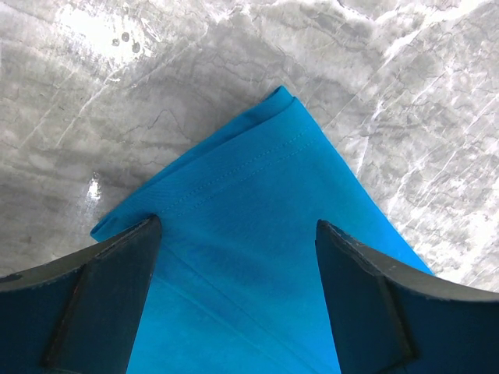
Input: How far away is the cloth at (236, 305) from the hand's fingertips? Roughly is fine.
Output: 6 cm
